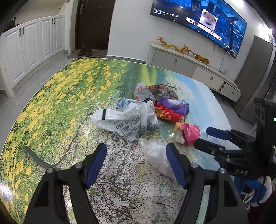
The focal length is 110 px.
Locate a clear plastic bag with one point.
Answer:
(155, 153)

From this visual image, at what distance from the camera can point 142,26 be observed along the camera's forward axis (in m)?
1.017

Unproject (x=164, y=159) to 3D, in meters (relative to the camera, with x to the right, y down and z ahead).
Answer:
(0.035, 0.053, 0.120)

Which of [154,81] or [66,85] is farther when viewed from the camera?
[154,81]

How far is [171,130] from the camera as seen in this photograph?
18.6 cm

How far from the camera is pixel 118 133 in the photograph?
0.146m

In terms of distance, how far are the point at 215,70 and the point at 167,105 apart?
168.2cm

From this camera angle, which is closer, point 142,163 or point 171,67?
point 142,163

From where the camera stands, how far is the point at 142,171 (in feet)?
0.424

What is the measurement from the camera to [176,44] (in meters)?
1.157

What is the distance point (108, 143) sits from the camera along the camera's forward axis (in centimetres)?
14.7

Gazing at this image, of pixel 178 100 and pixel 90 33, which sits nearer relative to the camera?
pixel 178 100

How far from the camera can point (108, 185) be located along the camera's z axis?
0.108 m

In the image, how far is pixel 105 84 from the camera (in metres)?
0.239

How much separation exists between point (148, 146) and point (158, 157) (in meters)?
0.018

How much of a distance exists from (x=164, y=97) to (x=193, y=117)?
0.280ft

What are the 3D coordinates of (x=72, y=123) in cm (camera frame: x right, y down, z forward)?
(-10.7, 1.3, 15.5)

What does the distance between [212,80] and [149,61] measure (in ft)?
3.222
